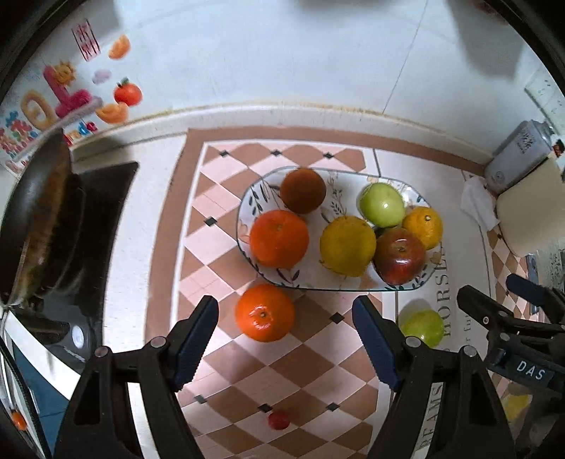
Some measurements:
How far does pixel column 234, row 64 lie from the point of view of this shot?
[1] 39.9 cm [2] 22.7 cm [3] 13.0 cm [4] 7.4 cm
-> 2
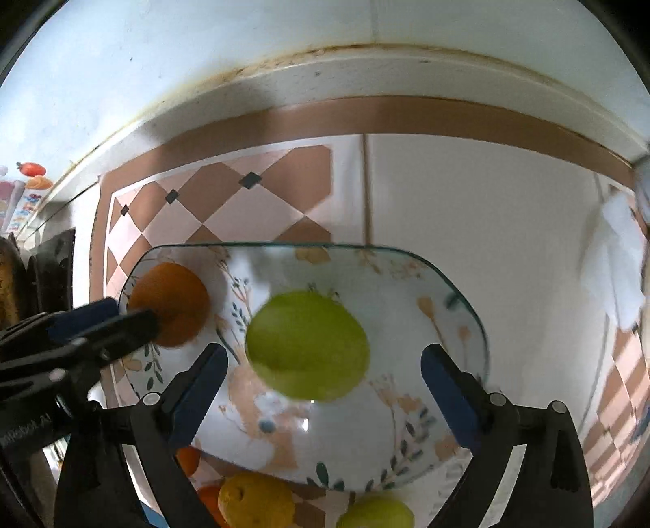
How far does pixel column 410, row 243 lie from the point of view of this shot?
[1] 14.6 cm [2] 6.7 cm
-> 1
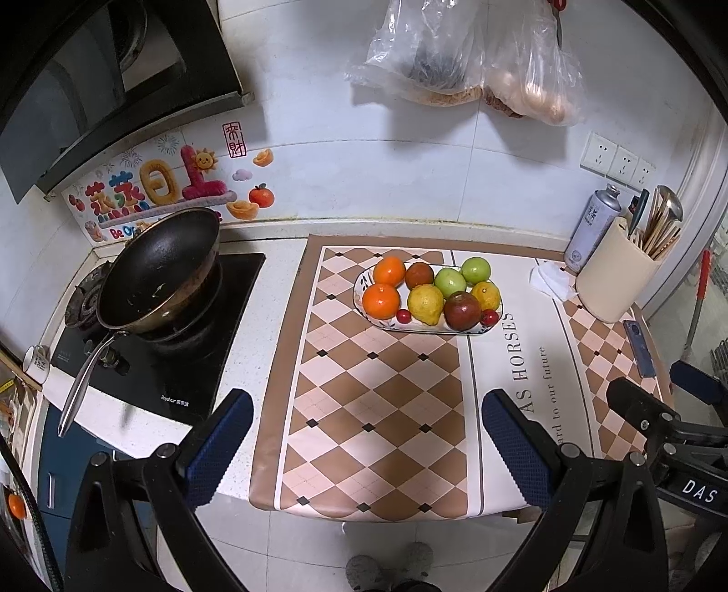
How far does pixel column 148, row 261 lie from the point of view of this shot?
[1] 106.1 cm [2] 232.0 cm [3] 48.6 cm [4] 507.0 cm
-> 3
